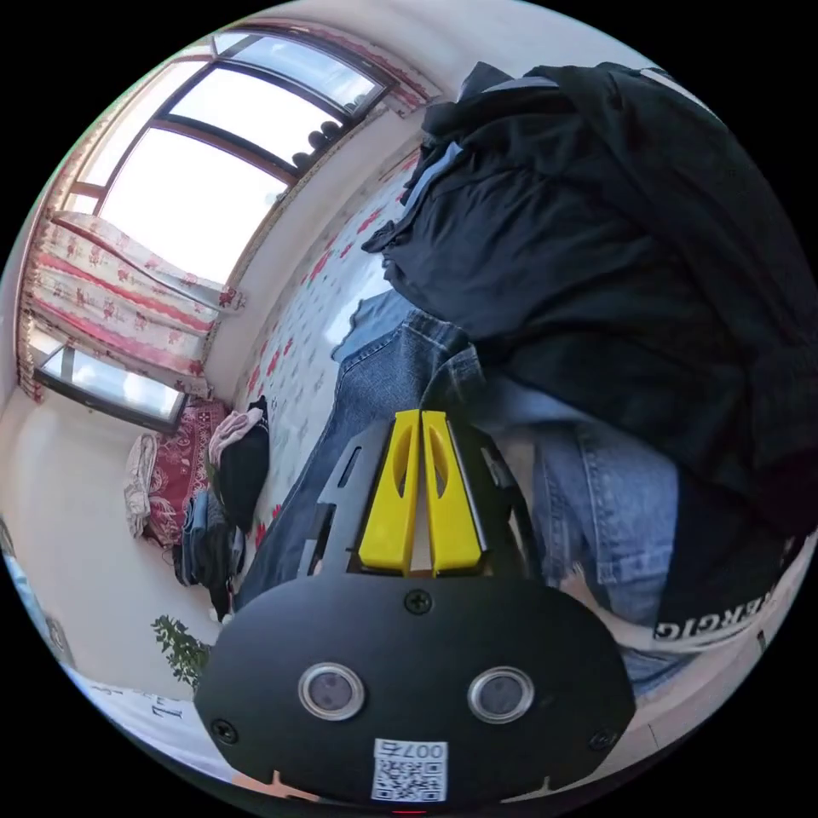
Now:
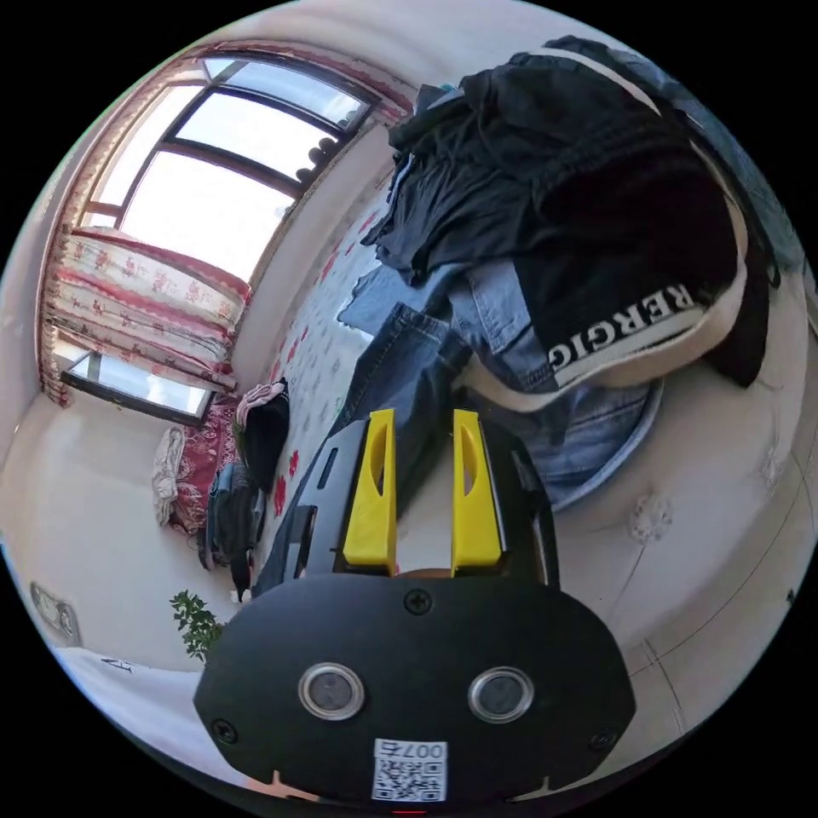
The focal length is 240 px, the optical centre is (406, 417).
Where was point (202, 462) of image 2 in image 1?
[175, 473]
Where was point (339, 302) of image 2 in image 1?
[331, 319]
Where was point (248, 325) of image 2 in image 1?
[227, 323]
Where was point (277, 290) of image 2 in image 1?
[261, 286]
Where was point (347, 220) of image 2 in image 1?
[344, 213]
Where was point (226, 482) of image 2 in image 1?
[201, 517]
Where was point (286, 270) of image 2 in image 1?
[272, 264]
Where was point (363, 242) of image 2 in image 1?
[365, 247]
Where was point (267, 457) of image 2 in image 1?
[244, 492]
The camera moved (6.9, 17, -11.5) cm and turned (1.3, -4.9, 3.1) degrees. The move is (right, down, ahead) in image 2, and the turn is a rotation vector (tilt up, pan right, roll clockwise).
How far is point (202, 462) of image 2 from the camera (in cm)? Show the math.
In image 1: (175, 473)
Lens distortion: too large to triangulate
Depth ≈ 143.9 cm
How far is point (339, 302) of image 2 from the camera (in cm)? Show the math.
In image 1: (331, 319)
Lens distortion: too large to triangulate
Depth ≈ 83.6 cm
